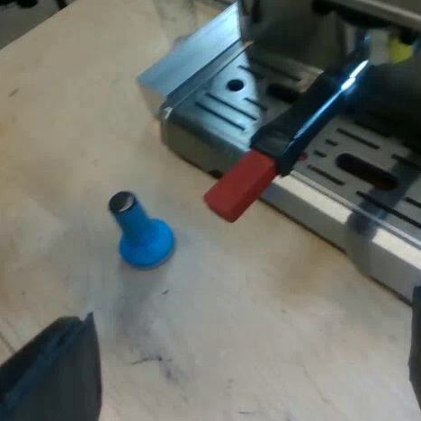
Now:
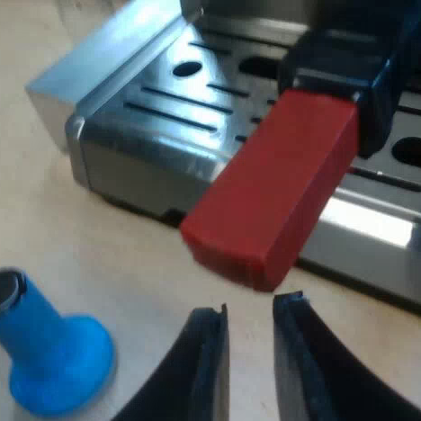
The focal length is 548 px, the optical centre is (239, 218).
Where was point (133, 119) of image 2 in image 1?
[198, 113]
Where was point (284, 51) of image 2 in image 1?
[296, 82]
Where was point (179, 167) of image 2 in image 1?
[220, 148]
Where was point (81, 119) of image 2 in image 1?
[169, 108]
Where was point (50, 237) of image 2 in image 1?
[143, 172]
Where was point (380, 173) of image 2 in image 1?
[324, 170]
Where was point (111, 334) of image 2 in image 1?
[172, 233]
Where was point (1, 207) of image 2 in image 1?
[115, 148]
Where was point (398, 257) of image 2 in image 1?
[322, 216]
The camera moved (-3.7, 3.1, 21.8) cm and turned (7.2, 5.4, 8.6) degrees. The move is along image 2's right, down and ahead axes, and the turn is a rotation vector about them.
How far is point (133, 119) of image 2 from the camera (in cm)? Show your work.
Same point in image 1: (198, 113)
Lens distortion: small
Corrected for the turn = (198, 113) rotated by (-7.2, -5.4, -8.6) degrees = (137, 193)
Disparity in y = 193 - 119 = 74 px
Pixels from centre = 193 - 218 = -25 px
Depth = (focal length · move down - pixels from centre · move ahead) / disparity = (548 · 3.1 - (-25) · 21.8) / 74 = (1698.8 - (-545)) / 74 = 2243.8 / 74 = 30.3 cm
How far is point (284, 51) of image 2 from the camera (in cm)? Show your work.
Same point in image 1: (296, 82)
Lens distortion: small
Corrected for the turn = (296, 82) rotated by (-7.2, -5.4, -8.6) degrees = (228, 150)
Disparity in y = 150 - 51 = 99 px
Pixels from centre = 150 - 218 = -68 px
Depth = (focal length · move down - pixels from centre · move ahead) / disparity = (548 · 3.1 - (-68) · 21.8) / 99 = (1698.8 - (-1482.4)) / 99 = 3181.2 / 99 = 32.1 cm
